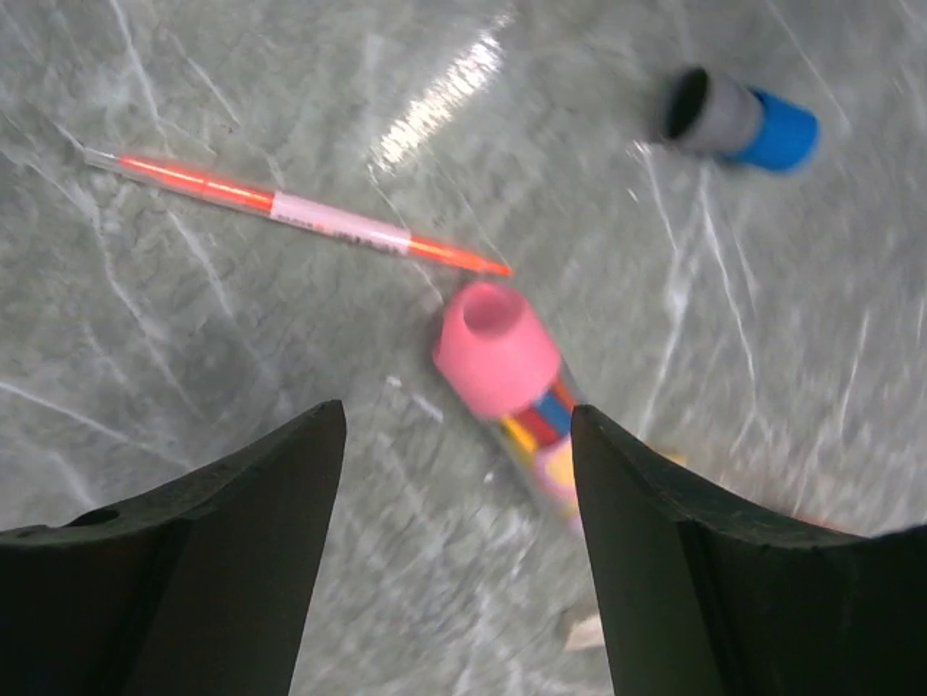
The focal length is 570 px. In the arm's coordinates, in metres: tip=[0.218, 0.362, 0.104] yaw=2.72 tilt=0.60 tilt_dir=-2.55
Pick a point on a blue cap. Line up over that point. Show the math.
Blue cap: pixel (787, 138)
Going straight down, the gripper lands at: (388, 316)
Error right in the picture ≈ 0.155 m
Error up in the picture ≈ 0.066 m
Picture right, in the arm's axes = (cos(yaw), sin(yaw)) = (cos(2.72), sin(2.72)) = (-0.912, 0.409)
Picture up, in the arm's axes = (-sin(yaw), cos(yaw)) = (-0.409, -0.912)
Move = error right × picture right + error up × picture up = 0.155 × (-0.912, 0.409) + 0.066 × (-0.409, -0.912) = (-0.168, 0.003) m
New position = tip + move = (0.218, 0.362) + (-0.168, 0.003) = (0.050, 0.365) m
Length of the move = √((-0.168)² + 0.003²) = 0.168 m
Lined up already (within 0.02 m)? 0.168 ≥ 0.02, so no
